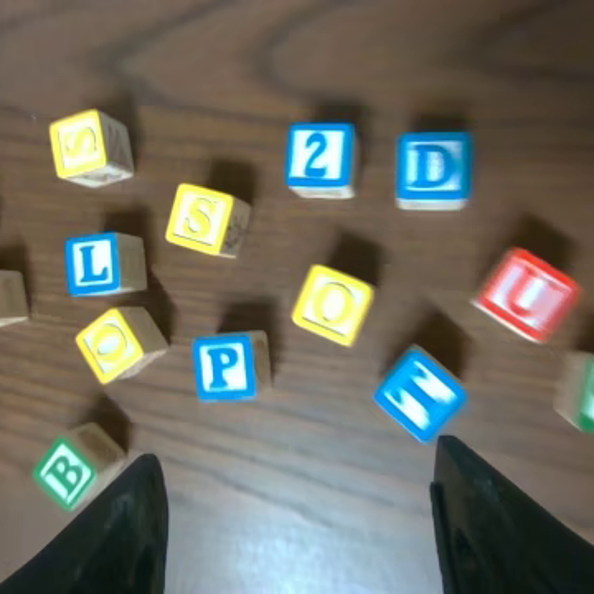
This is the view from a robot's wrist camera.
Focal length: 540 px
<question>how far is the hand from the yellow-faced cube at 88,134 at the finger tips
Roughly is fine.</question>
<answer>24 centimeters</answer>
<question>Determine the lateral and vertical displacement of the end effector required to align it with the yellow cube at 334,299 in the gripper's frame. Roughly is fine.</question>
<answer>2 centimeters right, 3 centimeters down</answer>
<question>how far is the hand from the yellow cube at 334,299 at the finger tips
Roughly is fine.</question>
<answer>16 centimeters</answer>
